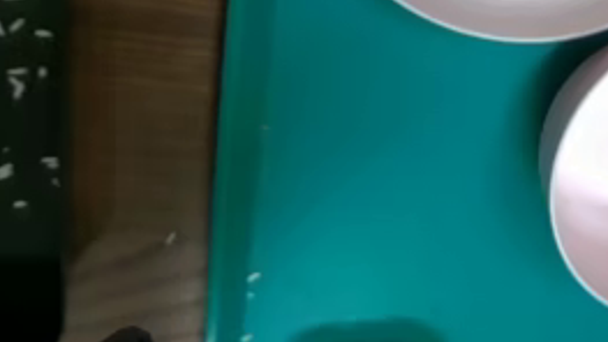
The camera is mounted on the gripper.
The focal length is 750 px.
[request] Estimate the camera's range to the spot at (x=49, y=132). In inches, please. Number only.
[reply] 11.8
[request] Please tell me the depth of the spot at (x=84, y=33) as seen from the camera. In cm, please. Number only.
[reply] 29.0
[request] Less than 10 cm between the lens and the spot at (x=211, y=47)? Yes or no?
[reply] No.
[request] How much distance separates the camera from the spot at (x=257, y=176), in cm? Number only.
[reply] 31.0
